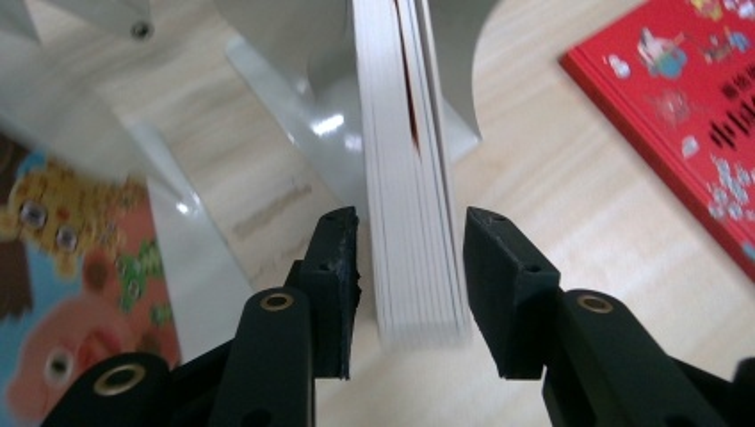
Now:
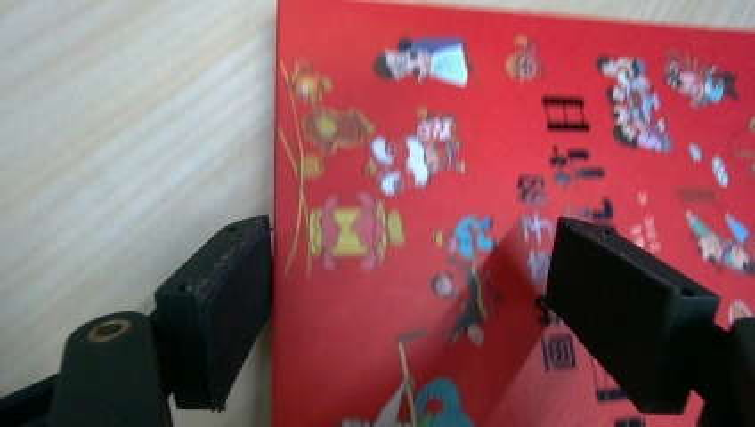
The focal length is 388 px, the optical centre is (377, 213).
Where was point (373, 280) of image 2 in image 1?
[610, 99]
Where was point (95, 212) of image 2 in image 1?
[484, 49]
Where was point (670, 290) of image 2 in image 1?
on the gripper
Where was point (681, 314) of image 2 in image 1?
on the gripper
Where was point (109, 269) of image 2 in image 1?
[490, 73]
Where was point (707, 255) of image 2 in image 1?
out of view
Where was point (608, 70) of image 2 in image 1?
out of view
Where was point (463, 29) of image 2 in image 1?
out of view
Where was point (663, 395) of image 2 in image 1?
on the gripper
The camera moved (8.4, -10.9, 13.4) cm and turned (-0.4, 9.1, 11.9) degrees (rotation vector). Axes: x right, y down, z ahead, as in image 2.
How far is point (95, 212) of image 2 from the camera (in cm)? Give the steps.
Match in image 1: (484, 49)
Lens distortion: small
With the camera's turn undone = (484, 49) rotated by (0.4, -9.1, -11.9) degrees = (385, 38)
Disparity in x = 385 − 95 = 290 px
Pixels from centre = 385 − 377 = 8 px
Depth = (focal length × move right − pixels from centre × move ahead) / disparity = (388 × 8.4 − 8 × 13.4) / 290 = (3259.2 − 107.2) / 290 = 3152 / 290 = 10.9 cm
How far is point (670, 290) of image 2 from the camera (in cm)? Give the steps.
Match in image 1: it moves with the camera, so can't triangulate
Estimated depth ≈ 6.2 cm
